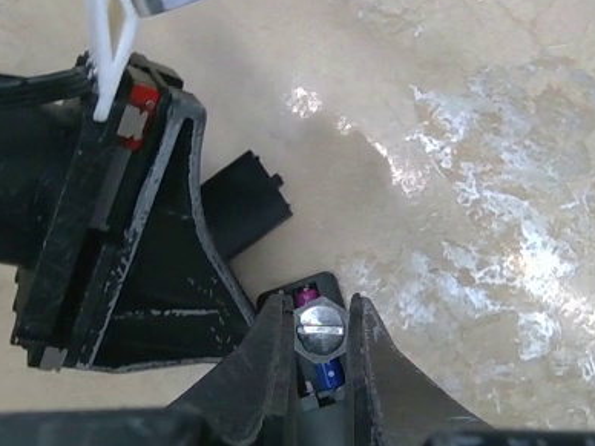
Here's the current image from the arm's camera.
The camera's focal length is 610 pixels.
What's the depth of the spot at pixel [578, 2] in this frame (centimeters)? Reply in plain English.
It's about 26.4 centimeters away.

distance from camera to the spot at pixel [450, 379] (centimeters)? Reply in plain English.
I'd say 24.9 centimeters.

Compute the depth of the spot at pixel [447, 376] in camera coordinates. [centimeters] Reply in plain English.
Approximately 25.0 centimeters.

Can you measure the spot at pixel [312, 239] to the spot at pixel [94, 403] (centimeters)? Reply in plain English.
Around 13.3 centimeters, point to point.

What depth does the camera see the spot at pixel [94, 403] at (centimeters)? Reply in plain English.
I'd estimate 29.5 centimeters.

